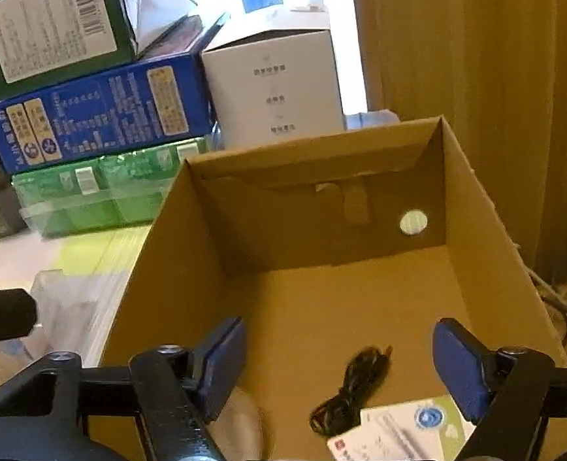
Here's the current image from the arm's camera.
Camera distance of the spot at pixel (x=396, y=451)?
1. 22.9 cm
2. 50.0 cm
1
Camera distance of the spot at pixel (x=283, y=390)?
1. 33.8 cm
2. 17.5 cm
1
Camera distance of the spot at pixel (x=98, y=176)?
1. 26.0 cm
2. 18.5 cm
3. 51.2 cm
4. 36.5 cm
3
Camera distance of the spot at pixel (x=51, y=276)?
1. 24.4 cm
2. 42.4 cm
2
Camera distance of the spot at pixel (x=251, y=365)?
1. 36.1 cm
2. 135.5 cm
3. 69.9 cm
1
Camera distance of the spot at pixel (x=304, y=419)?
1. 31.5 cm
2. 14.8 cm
1
